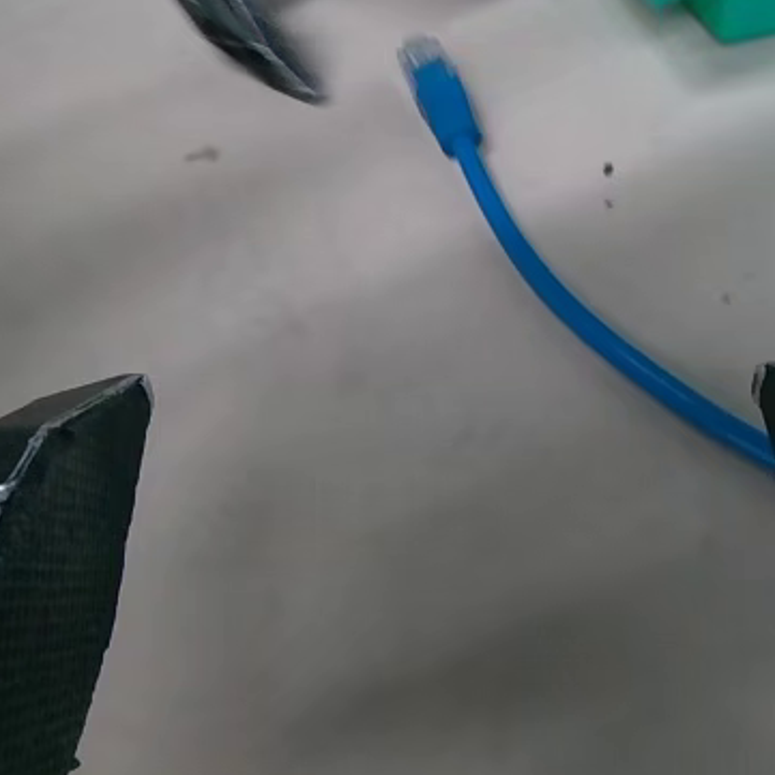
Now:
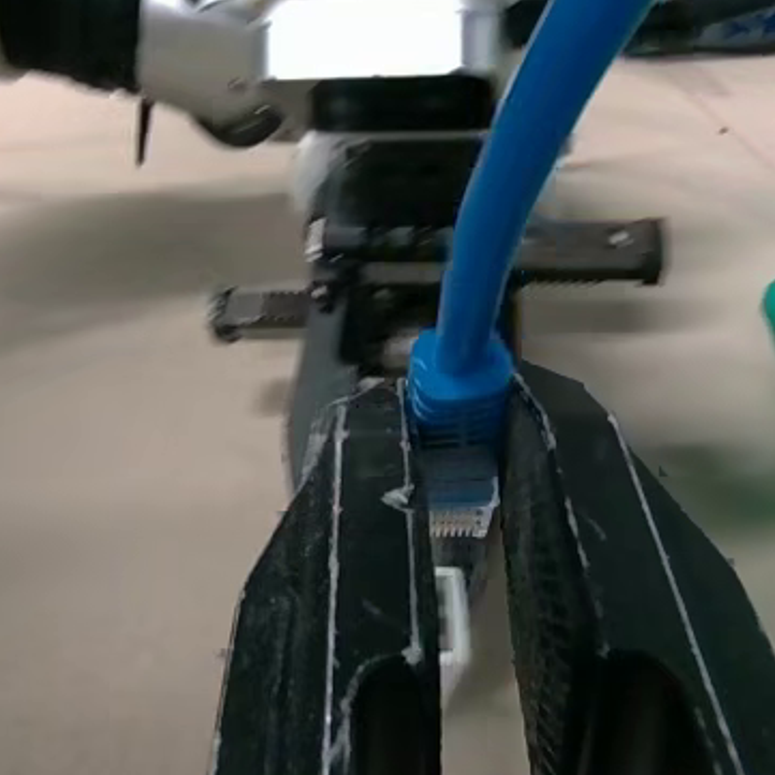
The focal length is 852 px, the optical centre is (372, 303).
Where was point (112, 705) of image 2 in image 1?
[98, 223]
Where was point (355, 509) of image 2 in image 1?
on the gripper
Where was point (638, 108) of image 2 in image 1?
out of view
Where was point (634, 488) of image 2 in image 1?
on the gripper
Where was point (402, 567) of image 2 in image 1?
on the gripper
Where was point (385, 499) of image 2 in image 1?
on the gripper
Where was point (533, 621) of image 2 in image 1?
on the gripper
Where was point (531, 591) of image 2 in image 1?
on the gripper
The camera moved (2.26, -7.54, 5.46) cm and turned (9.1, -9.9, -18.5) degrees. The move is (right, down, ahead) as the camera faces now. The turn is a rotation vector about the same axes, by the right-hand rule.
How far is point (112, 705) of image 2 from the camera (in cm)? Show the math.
In image 1: (98, 223)
Lens distortion: small
With the camera's turn undone = (98, 223) rotated by (-9.1, 9.9, 18.5) degrees = (269, 301)
Parallax in y = 301 - 705 = -404 px
Pixels from centre = 301 - 303 = -2 px
Depth = (focal length * move down - pixels from centre * move ahead) / parallax = (852 * (-7.54) - (-2) * 5.46) / (-404) = (-6424.08 - (-10.92)) / (-404) = -6413.16 / (-404) = 15.9 cm
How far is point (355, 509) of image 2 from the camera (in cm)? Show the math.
In image 1: it moves with the camera, so can't triangulate
Depth by eye ≈ 7.0 cm
